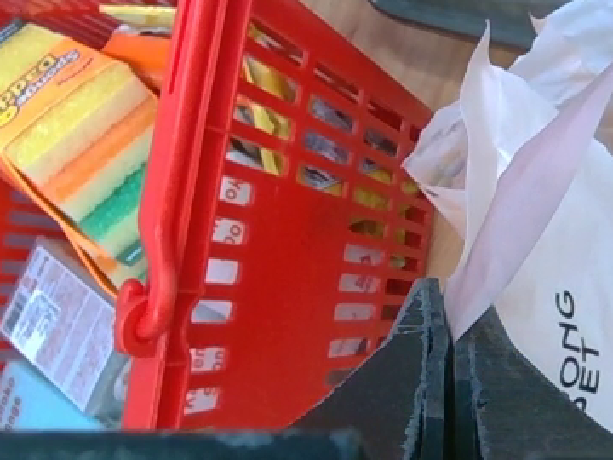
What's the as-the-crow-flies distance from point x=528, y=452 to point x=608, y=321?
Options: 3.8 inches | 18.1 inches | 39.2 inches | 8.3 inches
3.8 inches
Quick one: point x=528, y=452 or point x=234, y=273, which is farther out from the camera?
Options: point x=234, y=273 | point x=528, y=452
point x=234, y=273
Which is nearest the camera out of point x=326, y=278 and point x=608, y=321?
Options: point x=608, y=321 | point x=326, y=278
point x=608, y=321
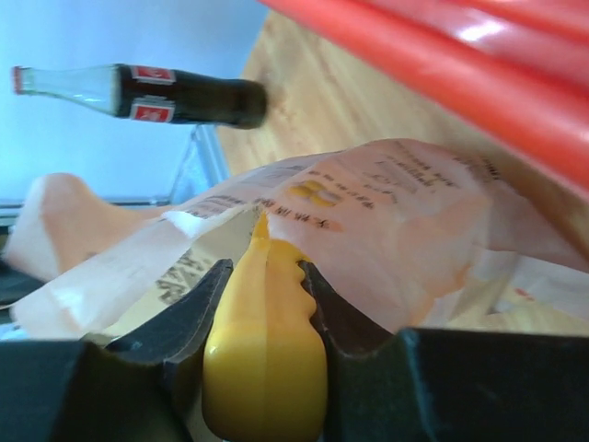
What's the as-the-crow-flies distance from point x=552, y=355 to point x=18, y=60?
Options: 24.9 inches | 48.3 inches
24.9 inches
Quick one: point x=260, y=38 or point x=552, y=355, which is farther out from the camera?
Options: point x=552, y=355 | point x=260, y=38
point x=260, y=38
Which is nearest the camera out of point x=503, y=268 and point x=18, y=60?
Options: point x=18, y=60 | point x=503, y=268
point x=503, y=268
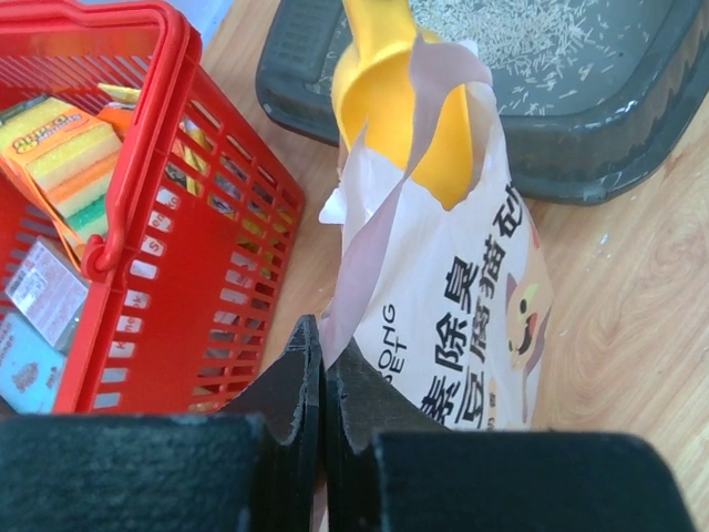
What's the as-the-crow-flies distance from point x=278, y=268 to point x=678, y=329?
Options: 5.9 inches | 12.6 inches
12.6 inches
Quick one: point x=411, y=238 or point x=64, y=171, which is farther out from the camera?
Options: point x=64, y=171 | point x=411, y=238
point x=64, y=171
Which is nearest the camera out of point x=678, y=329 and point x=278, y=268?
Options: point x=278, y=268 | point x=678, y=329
point x=678, y=329
